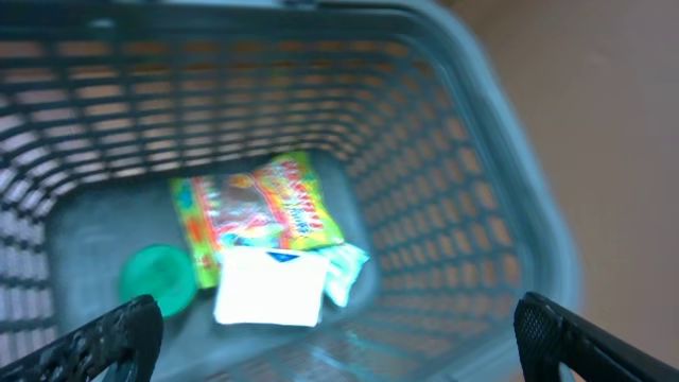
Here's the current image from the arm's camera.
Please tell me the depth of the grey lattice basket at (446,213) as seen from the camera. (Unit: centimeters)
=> ~36.2 cm
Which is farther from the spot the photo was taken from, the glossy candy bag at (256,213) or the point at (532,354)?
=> the glossy candy bag at (256,213)
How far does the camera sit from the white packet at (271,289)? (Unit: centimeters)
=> ~37.9 cm
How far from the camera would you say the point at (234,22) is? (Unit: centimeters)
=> ~25.6 cm
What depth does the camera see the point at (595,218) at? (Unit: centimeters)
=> ~53.0 cm
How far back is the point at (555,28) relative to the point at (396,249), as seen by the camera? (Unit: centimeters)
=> ~7.9 cm
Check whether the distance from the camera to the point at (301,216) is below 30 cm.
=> no
